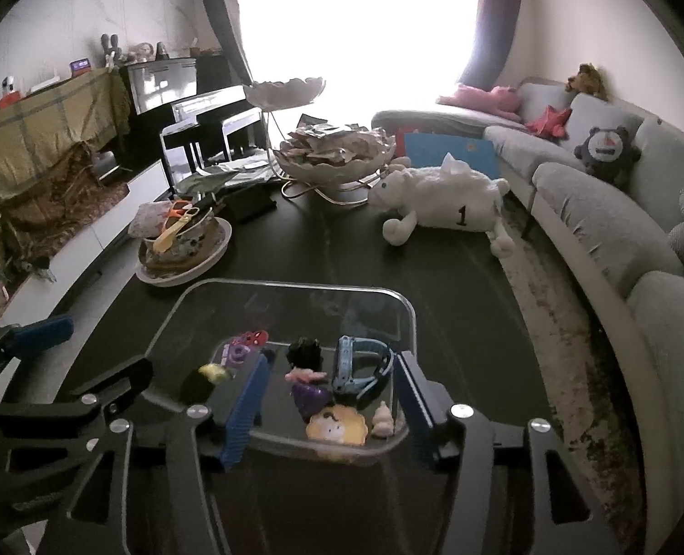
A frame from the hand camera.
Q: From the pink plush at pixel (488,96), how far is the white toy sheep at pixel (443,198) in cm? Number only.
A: 204.4
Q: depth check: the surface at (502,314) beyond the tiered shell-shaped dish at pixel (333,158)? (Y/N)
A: N
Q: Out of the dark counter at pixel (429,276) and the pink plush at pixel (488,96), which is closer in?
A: dark counter
